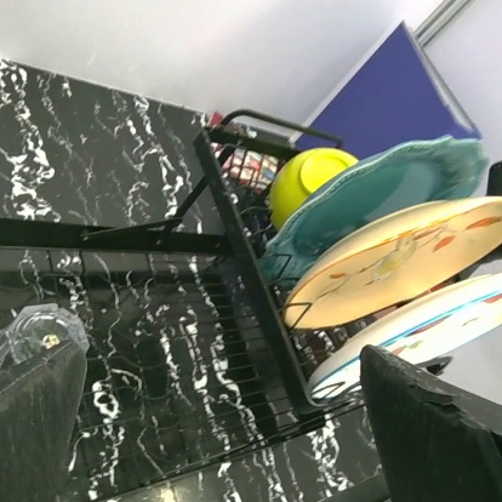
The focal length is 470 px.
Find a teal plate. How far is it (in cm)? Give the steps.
Location: (418, 172)
Endpoints: (266, 252), (482, 145)
Size in the image = √((482 - 266)² + (252 - 145)²) = 241 px
Actual size ≈ 17.9 cm
Depth = focal length · actual size / size in the image = 470 · 17.9 / 241 = 34.9 cm
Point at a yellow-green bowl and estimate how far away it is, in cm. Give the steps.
Location: (314, 166)
Endpoints: (270, 206), (337, 149)
Size in the image = √((337 - 270)² + (206 - 149)²) = 88 px
Actual size ≈ 8.6 cm
Depth = focal length · actual size / size in the image = 470 · 8.6 / 88 = 45.9 cm
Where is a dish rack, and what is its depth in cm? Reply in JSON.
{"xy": [198, 372], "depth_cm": 59.8}
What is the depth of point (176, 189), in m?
0.750
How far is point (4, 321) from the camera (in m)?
0.490
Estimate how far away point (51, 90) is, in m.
0.700
